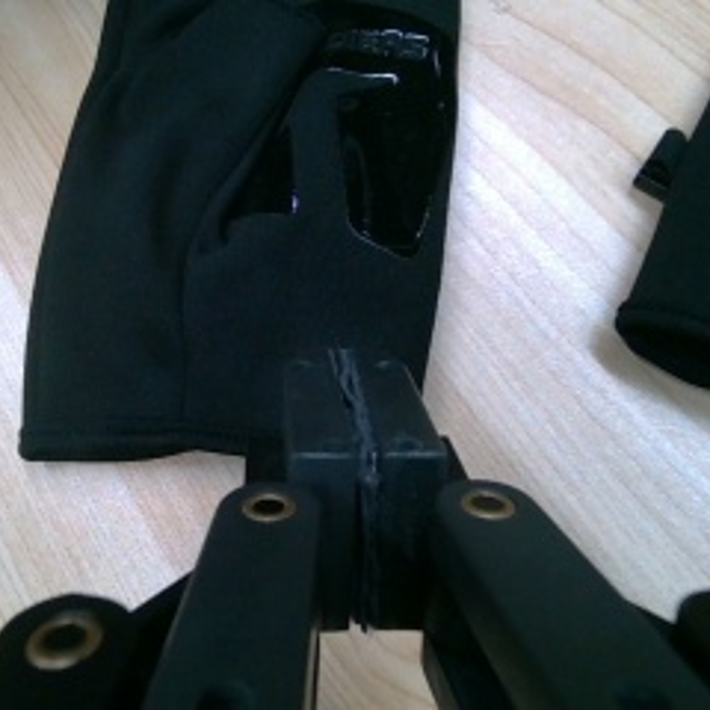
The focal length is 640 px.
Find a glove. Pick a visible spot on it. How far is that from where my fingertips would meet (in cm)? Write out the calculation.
Where the fingertips would meet: at (336, 404), depth ≈ 11.2 cm
Glove: at (247, 238), depth ≈ 14.7 cm
Ahead = object depth - fingertip depth = 14.7 - 11.2 = 3.5 cm
Right of the fingertips ≈ -1.8 cm
Down from the fingertips ≈ -3.5 cm
Distance = √(ahead² + right² + down²) = √(3.5² + (-1.8)² + (-3.5)²) = 5.3 cm
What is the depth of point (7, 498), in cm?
15.3
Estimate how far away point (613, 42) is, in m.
0.165
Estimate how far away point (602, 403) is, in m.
0.141
